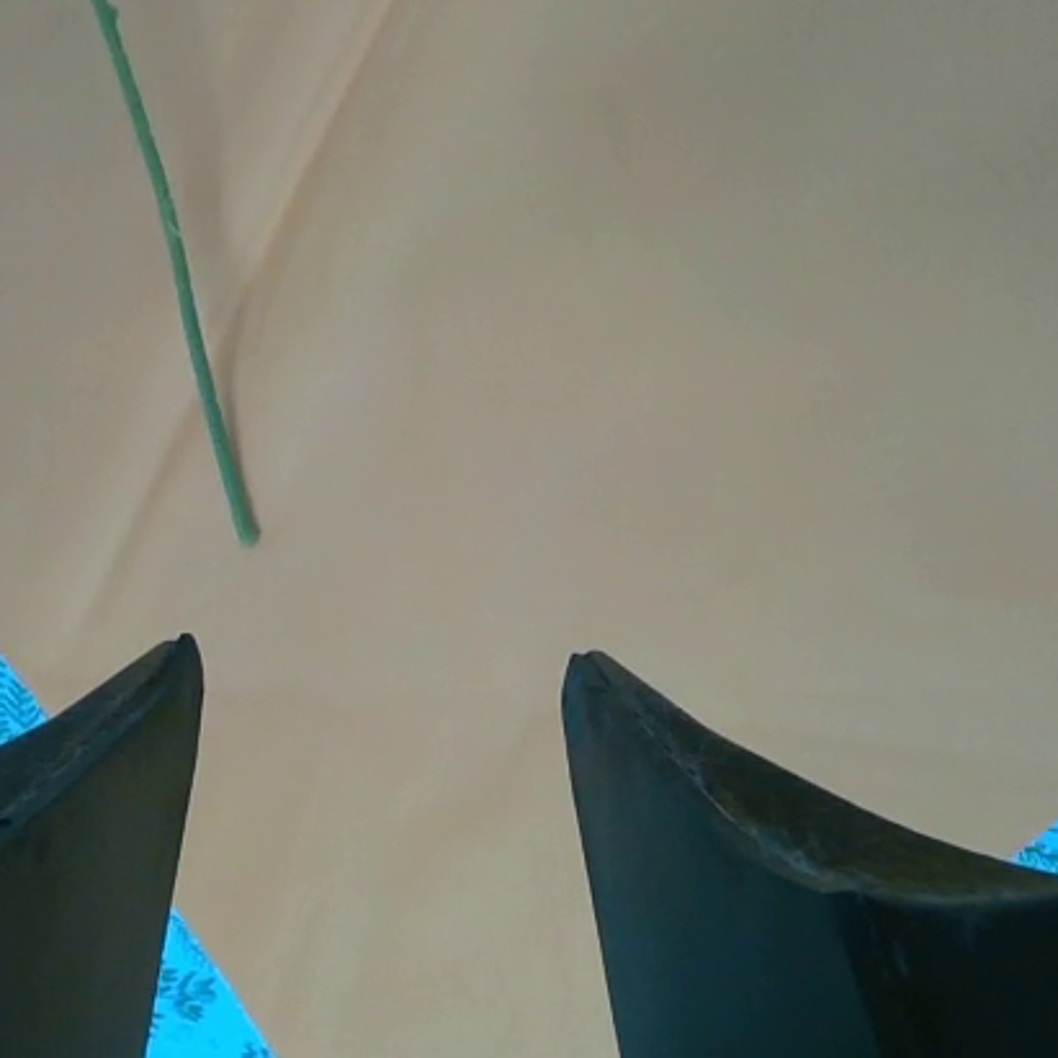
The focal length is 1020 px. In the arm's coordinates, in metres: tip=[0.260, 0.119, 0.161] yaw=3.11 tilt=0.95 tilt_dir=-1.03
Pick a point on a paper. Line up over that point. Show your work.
Paper: pixel (709, 305)
Spot straight below the gripper: (725, 561)
Error right in the picture ≈ -0.007 m
Error up in the picture ≈ 0.067 m
Picture right, in the arm's axes = (cos(yaw), sin(yaw)) = (cos(3.11), sin(3.11)) = (-1.000, 0.032)
Picture up, in the arm's axes = (-sin(yaw), cos(yaw)) = (-0.032, -1.000)
Move = error right × picture right + error up × picture up = -0.007 × (-1.000, 0.032) + 0.067 × (-0.032, -1.000) = (0.005, -0.067) m
Target = tip + move = (0.260, 0.119) + (0.005, -0.067) = (0.265, 0.052) m
Length of the move = √(0.005² + (-0.067)²) = 0.067 m
Lined up already (within 0.02 m)? 0.067 ≥ 0.02, so no
